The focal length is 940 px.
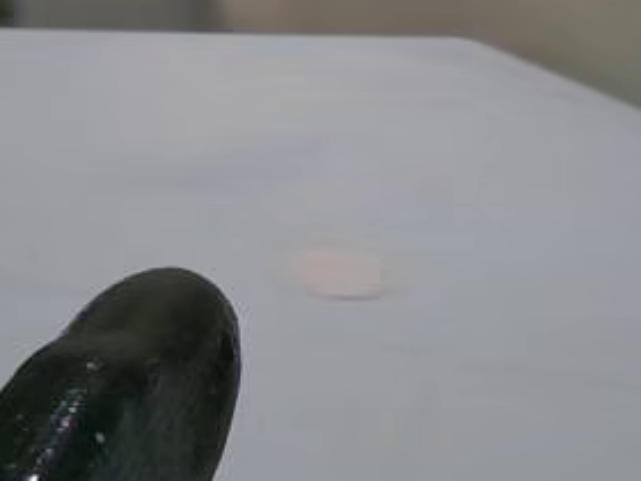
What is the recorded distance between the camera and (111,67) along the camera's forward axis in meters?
0.831

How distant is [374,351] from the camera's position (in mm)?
348

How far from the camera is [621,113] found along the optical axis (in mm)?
751

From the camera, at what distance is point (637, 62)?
37.11 inches

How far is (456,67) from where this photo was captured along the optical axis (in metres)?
0.791

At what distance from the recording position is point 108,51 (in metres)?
0.858

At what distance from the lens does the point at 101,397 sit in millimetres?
73

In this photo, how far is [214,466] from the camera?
10.0 centimetres

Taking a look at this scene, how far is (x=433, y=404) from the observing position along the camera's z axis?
323 millimetres
